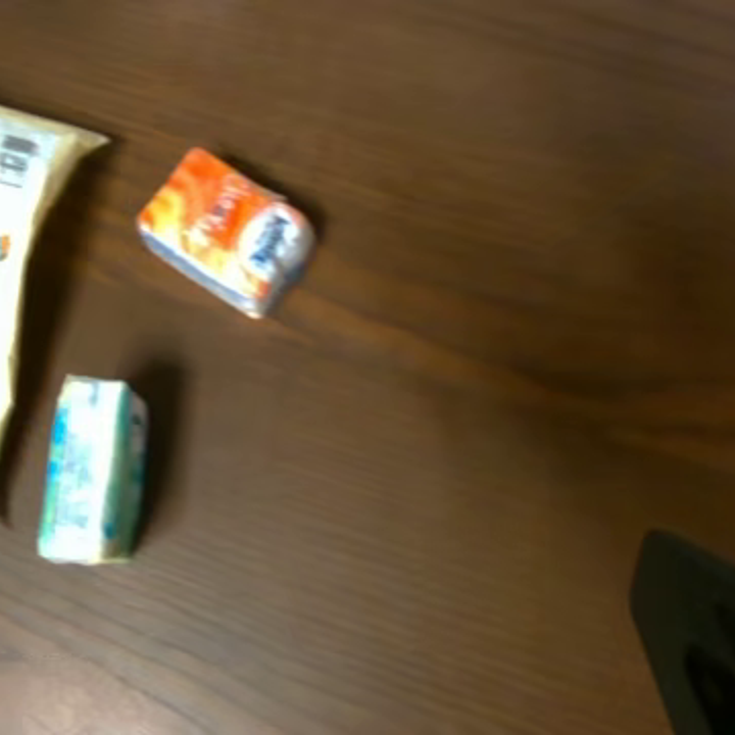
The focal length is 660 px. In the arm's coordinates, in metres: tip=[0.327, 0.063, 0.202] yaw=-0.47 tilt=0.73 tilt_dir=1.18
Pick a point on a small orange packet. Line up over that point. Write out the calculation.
Small orange packet: pixel (223, 227)
Spot straight below the gripper: (310, 580)
Error right in the image ~ -0.038 m
Error up in the image ~ 0.154 m
Image right, in the arm's axes = (cos(yaw), sin(yaw)) = (cos(-0.47), sin(-0.47)) = (0.892, -0.453)
Image up, in the arm's axes = (-sin(yaw), cos(yaw)) = (0.453, 0.892)
Move = error right * image right + error up * image up = -0.038 * (0.892, -0.453) + 0.154 * (0.453, 0.892) = (0.036, 0.155) m
Goal = tip + move = (0.327, 0.063) + (0.036, 0.155) = (0.363, 0.218) m
Length of the move = sqrt(0.036**2 + 0.155**2) = 0.159 m
Already lined up (within 0.02 m)? 0.159 >= 0.02, so no
